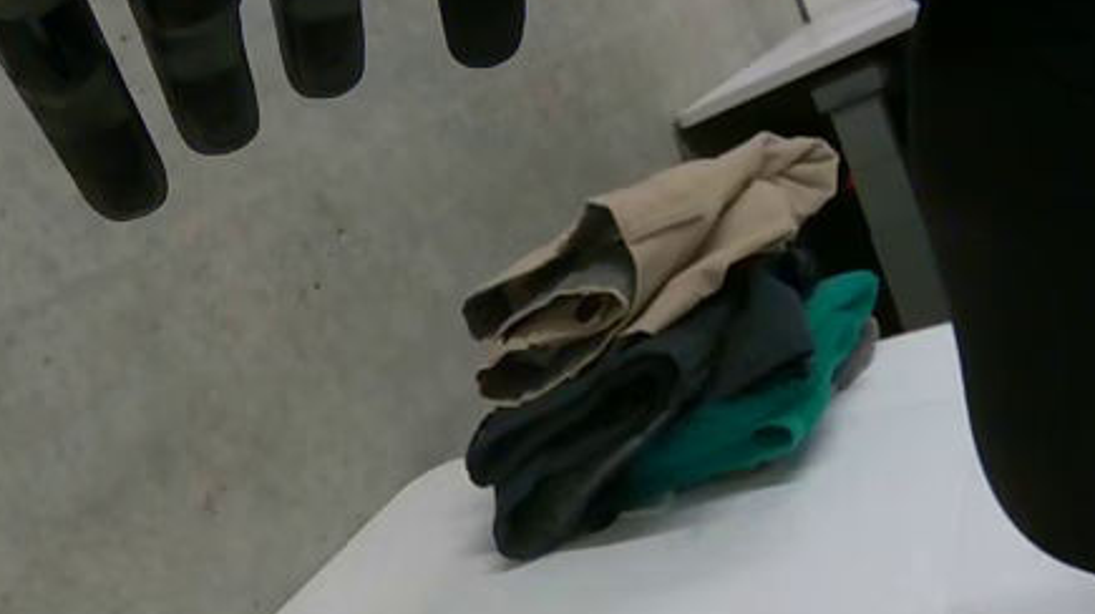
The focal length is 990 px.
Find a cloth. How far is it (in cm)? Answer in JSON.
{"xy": [650, 247], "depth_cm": 55.5}
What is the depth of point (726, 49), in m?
2.017
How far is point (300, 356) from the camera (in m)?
0.900
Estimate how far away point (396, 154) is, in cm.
107.3
